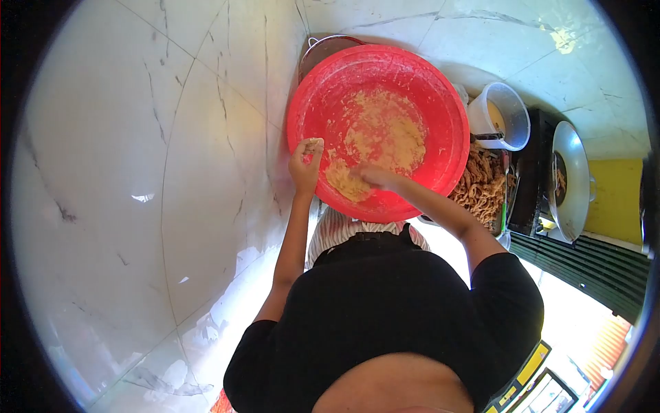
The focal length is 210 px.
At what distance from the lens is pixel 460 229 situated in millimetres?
357

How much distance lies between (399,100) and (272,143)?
0.406 metres

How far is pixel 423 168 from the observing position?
57.8cm

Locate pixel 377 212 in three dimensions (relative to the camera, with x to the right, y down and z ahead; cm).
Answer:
(10.0, 2.1, 48.4)

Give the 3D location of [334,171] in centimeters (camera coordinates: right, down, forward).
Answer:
(0.1, -8.2, 54.2)

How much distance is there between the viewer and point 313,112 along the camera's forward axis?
535 millimetres

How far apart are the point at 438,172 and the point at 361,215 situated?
0.247 m

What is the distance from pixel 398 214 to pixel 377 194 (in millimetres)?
118

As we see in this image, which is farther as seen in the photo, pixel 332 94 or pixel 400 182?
pixel 332 94

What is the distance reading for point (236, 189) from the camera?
31.2cm

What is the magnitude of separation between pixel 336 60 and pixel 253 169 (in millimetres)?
331

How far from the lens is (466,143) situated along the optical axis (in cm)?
42.9

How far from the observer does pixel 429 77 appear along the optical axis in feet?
1.426

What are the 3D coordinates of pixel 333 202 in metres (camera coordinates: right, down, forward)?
(-0.001, -0.003, 0.480)

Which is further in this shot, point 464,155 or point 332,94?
point 332,94

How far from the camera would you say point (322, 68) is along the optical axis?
1.423ft

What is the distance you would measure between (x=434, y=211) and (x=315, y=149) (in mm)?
273

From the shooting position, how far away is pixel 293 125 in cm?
46.2

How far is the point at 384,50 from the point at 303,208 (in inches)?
17.12

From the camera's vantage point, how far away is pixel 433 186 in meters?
0.496
